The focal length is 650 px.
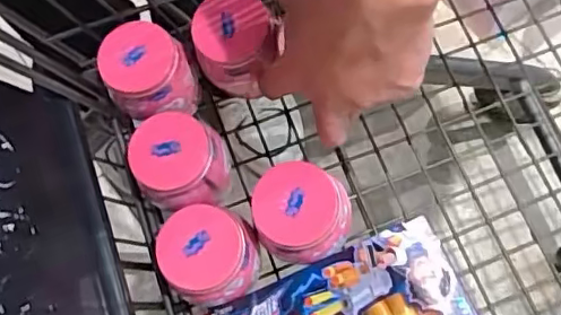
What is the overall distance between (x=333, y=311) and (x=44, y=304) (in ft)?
0.60

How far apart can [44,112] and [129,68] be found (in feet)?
0.34

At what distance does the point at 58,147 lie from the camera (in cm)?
36.1

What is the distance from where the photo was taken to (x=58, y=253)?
0.33m

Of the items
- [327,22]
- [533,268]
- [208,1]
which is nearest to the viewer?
[327,22]

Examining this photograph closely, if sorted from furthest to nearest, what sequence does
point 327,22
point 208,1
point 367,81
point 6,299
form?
point 208,1 > point 367,81 > point 327,22 > point 6,299

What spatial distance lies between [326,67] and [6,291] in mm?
190

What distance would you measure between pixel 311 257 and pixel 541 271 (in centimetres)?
51.9

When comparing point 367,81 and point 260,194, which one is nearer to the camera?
point 367,81

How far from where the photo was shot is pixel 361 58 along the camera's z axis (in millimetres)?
336

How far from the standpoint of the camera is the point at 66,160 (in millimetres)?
362

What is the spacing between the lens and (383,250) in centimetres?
42.0

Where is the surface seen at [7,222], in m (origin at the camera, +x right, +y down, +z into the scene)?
(-0.128, 0.031, 0.304)

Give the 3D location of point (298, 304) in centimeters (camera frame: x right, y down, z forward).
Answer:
(1.1, 9.5, 41.9)

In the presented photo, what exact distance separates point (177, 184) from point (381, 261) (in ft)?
0.47

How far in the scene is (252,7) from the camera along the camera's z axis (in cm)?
45.2

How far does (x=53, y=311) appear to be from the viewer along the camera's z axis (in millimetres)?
304

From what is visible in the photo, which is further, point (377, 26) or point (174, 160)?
point (174, 160)

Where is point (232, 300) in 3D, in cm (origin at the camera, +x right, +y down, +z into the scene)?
(-3.1, 9.5, 42.8)

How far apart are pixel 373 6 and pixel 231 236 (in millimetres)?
178

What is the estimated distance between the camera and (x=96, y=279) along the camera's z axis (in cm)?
34.1

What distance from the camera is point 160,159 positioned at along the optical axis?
1.411 ft
